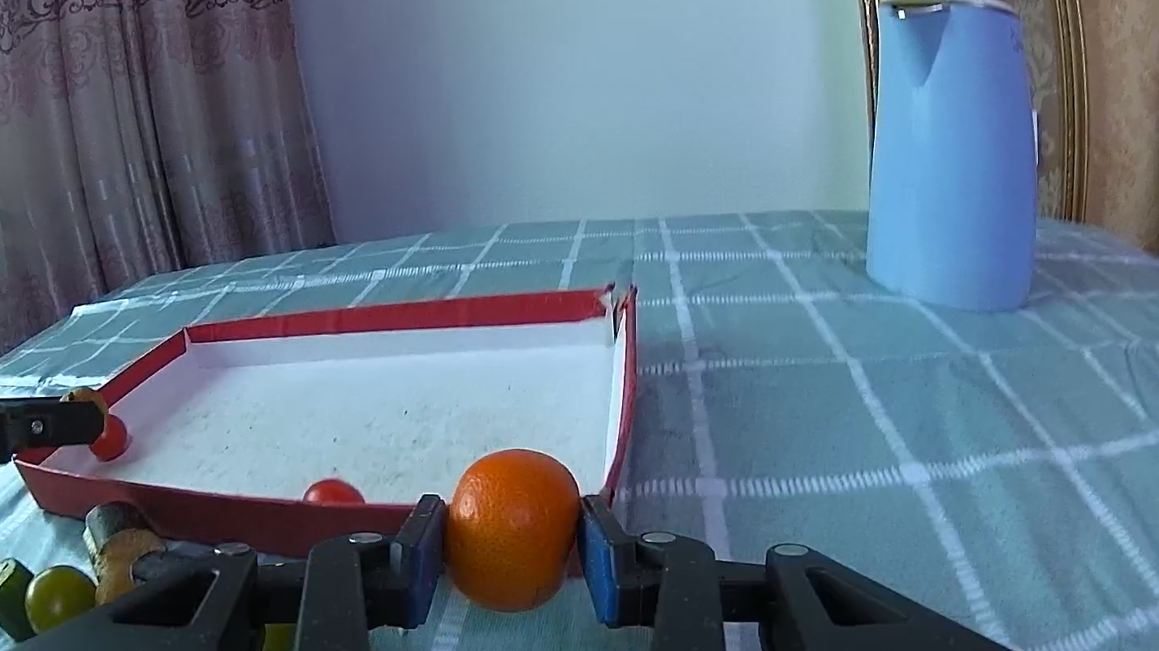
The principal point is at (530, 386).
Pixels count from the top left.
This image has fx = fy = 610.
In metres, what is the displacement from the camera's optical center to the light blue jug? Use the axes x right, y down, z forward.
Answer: (0.308, -0.129, 0.328)
